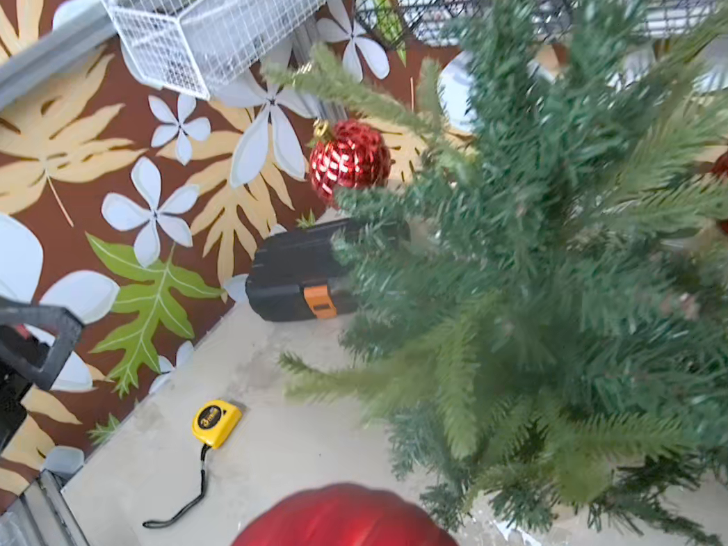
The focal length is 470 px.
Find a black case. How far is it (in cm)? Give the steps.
Location: (298, 277)
Opposite edges: (295, 230), (303, 319)
Size in the image = sqrt((303 - 295)^2 + (319 - 230)^2) = 89 px
Actual size ≈ 13.9 cm
Distance = focal length * actual size / size in the image = 470 * 13.9 / 89 = 73.4 cm
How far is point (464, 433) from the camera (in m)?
0.194
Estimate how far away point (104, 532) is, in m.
0.605
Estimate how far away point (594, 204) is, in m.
0.224
